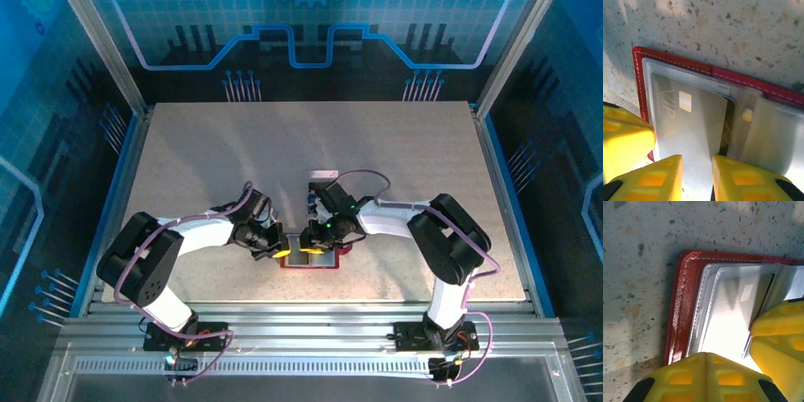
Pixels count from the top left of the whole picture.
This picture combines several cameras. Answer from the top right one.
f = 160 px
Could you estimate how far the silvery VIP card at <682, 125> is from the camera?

Maybe 98 mm.

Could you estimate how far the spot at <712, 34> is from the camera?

Maybe 72 mm.

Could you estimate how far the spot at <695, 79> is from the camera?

Maybe 78 mm.

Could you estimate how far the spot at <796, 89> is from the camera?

Maybe 60 mm.

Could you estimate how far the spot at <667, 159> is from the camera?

Maybe 82 mm.

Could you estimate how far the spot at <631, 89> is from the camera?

Maybe 138 mm.

